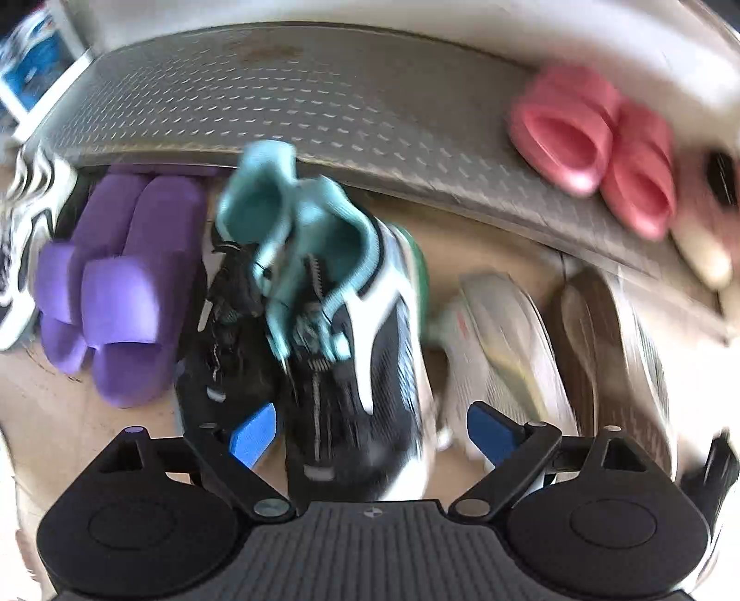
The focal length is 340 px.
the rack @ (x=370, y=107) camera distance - 29.4 centimetres
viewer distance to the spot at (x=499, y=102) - 31.7 centimetres
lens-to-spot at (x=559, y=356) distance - 26.6 centimetres
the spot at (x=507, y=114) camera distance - 31.2 centimetres
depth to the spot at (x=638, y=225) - 26.1 centimetres
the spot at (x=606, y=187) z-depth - 26.7 centimetres
